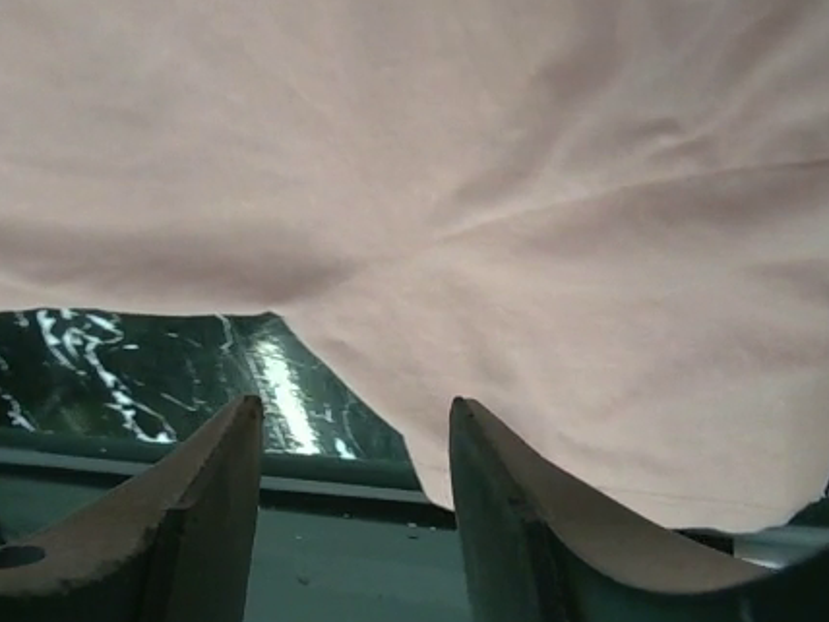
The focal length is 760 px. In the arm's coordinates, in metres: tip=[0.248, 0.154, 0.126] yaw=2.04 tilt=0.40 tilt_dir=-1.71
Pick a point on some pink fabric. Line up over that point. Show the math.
Pink fabric: at (576, 136)
Spot straight below the gripper: (475, 169)
Error right in the picture ≈ 0.029 m
Error up in the picture ≈ 0.015 m
Picture right, in the arm's axes = (cos(yaw), sin(yaw)) = (cos(2.04), sin(2.04)) = (-0.452, 0.892)
Picture up, in the arm's axes = (-sin(yaw), cos(yaw)) = (-0.892, -0.452)
Move = error right · picture right + error up · picture up = 0.029 · (-0.452, 0.892) + 0.015 · (-0.892, -0.452) = (-0.026, 0.019) m
Target = tip + move = (0.248, 0.154) + (-0.026, 0.019) = (0.222, 0.173) m
Length of the move = √((-0.026)² + 0.019²) = 0.032 m
Lined up before the move (within 0.02 m)? 0.032 ≥ 0.02, so no
